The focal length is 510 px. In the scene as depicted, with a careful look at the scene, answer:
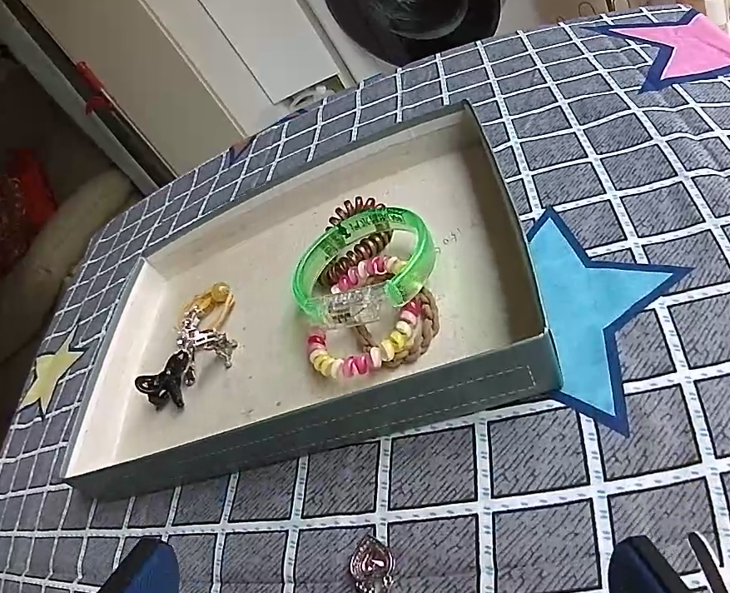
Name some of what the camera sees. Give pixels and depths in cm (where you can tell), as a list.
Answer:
- silver brooch (373, 575): 17.1 cm
- tray (321, 433): 21.4 cm
- green bangle (359, 262)
- tablecloth (697, 512): 13.4 cm

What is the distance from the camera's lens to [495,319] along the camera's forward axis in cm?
22.6

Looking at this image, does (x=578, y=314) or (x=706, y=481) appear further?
(x=578, y=314)

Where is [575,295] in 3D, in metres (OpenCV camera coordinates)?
(0.095, -0.003, 0.219)

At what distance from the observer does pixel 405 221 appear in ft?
0.880

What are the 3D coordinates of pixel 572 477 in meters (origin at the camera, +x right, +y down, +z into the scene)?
(0.075, 0.063, 0.166)

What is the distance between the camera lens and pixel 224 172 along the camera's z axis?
536mm

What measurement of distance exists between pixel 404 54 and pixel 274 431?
1.346 m

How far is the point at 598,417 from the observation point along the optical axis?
0.576 feet

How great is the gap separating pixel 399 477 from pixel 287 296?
14.8 cm

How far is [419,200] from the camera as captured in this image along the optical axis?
31.7 cm

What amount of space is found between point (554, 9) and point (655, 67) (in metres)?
1.139

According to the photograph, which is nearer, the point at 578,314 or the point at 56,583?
the point at 578,314

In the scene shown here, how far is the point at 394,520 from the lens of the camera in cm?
18.7

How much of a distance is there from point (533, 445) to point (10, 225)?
6.154ft

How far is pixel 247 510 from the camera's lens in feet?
0.733

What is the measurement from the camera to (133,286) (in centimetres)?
39.0

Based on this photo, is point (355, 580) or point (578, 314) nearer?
point (355, 580)
